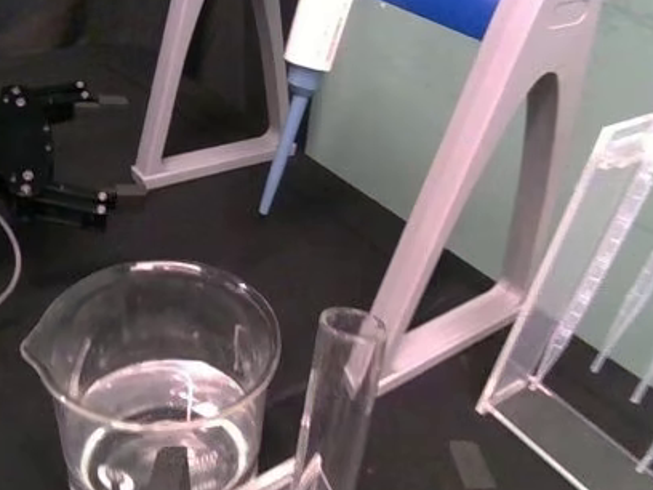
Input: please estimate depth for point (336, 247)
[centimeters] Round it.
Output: Around 53 cm.
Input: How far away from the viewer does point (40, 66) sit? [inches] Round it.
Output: Around 29 in.
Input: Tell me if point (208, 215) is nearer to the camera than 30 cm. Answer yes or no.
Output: No.
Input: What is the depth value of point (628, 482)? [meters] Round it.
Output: Around 0.37 m.
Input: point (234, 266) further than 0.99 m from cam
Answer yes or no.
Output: No.
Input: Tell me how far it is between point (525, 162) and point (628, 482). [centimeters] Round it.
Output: Around 19 cm.
